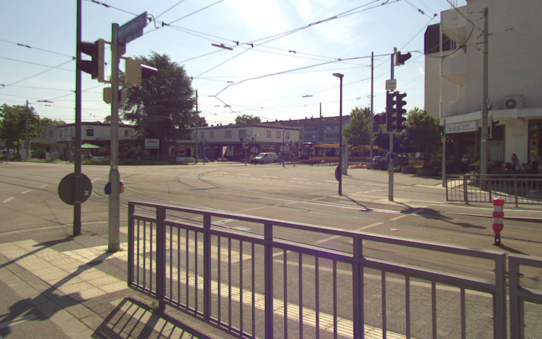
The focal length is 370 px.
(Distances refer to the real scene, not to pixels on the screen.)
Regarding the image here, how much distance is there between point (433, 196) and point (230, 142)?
61.3 meters

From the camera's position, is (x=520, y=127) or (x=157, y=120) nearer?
(x=520, y=127)

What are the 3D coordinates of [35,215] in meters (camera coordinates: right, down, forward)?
(-5.71, 1.09, 9.32)

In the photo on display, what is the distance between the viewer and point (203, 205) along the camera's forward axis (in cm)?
1180

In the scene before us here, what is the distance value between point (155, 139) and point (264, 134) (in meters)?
20.2

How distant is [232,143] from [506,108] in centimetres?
5893

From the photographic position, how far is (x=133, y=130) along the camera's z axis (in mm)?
76237

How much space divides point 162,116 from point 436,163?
44078 mm

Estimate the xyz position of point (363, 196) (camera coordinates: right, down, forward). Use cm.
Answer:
(369, 103, 1488)

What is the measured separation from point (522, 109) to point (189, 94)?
183 ft

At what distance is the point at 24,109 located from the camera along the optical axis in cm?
7420

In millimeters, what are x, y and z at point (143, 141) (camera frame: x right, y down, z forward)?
(-22756, -4861, 67104)

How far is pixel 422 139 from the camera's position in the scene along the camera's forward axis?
1044 inches

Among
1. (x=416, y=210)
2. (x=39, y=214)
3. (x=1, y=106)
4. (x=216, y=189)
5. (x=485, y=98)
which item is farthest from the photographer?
(x=1, y=106)

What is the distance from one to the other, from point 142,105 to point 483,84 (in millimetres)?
53794

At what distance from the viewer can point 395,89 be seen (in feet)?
40.8

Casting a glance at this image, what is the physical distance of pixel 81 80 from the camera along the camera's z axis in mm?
6888

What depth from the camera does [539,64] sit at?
59.4 ft

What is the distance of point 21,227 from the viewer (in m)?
7.99

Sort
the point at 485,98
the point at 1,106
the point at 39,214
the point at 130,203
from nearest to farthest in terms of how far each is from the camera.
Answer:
the point at 39,214 < the point at 130,203 < the point at 485,98 < the point at 1,106

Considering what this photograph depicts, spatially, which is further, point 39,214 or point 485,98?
point 485,98

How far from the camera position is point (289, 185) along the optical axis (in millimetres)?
19669

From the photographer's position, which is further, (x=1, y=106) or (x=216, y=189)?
(x=1, y=106)
